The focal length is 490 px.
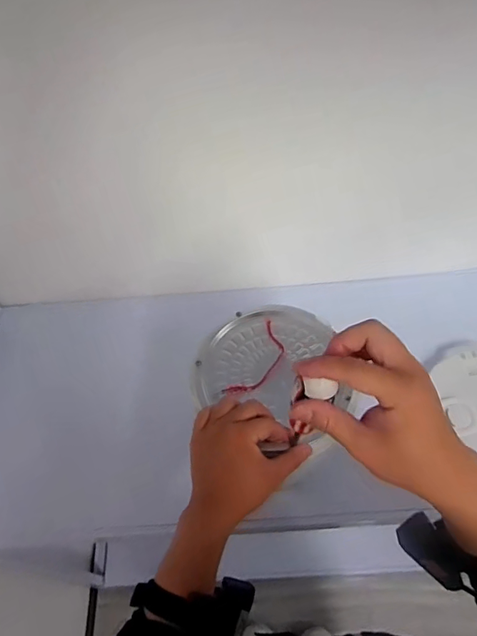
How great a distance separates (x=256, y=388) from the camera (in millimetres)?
582

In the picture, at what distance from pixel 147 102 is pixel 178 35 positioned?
10.6 cm

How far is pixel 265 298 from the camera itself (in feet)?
2.843

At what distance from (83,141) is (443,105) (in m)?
0.554

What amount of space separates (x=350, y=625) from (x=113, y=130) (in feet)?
5.012

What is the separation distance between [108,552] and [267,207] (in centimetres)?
117.1

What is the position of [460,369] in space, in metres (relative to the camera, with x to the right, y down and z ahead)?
(0.349, 0.081, 0.765)

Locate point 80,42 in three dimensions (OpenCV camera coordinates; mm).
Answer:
(-227, -395, 700)

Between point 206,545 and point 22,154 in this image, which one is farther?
point 22,154

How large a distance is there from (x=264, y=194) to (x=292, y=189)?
0.158 feet

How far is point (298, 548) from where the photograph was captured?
1.404 metres

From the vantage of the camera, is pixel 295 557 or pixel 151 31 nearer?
pixel 151 31

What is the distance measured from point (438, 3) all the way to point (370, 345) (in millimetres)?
571

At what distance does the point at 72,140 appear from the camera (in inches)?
29.74

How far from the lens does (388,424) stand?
1.127ft

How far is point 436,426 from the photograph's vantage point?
0.354 meters

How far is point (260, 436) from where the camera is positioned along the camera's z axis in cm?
51.3

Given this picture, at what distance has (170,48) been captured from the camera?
0.735 metres

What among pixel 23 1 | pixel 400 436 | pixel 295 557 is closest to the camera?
pixel 400 436

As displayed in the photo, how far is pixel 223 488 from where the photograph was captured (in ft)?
1.581

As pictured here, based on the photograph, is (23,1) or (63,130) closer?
(23,1)

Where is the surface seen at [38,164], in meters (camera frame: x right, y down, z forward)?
(-0.310, -0.238, 0.755)

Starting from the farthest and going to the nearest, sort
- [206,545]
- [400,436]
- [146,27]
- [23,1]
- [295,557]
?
[295,557] → [146,27] → [23,1] → [206,545] → [400,436]
